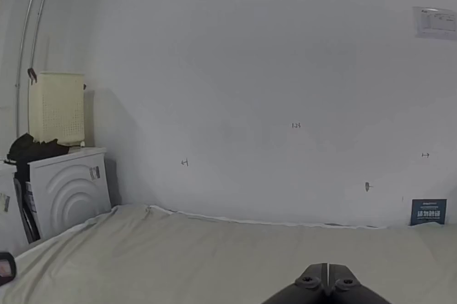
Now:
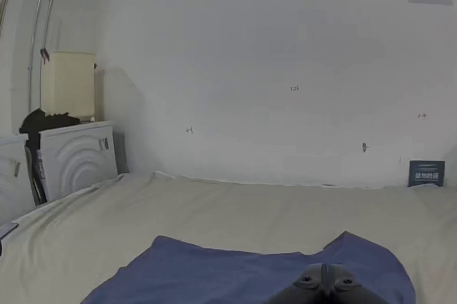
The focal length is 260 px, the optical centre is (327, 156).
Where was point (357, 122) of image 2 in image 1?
[361, 161]
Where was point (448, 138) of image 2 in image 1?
[450, 177]
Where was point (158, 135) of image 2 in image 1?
[151, 165]
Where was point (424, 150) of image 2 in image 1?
[426, 189]
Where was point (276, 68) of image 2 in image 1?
[277, 103]
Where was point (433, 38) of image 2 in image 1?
[439, 74]
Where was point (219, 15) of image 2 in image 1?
[216, 42]
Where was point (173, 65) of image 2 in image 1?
[167, 93]
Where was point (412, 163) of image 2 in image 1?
[415, 202]
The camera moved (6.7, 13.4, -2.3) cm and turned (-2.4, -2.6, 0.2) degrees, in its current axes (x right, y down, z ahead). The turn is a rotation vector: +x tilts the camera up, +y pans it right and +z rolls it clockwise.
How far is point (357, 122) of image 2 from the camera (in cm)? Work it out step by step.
Same point in image 1: (361, 161)
Lens distortion: small
Corrected for the turn = (361, 161) rotated by (2.4, 2.6, -0.2) degrees = (373, 150)
Parallax in y = 150 - 122 = 28 px
Pixels from centre = 150 - 156 = -6 px
Depth = (focal length * move down - pixels from centre * move ahead) / parallax = (260 * 13.4 - (-6) * (-2.3)) / 28 = (3484 - 13.8) / 28 = 3470.2 / 28 = 123.9 cm
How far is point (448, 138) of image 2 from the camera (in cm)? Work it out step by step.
Same point in image 1: (450, 177)
Lens distortion: too large to triangulate
Depth by eye ~ 117.2 cm
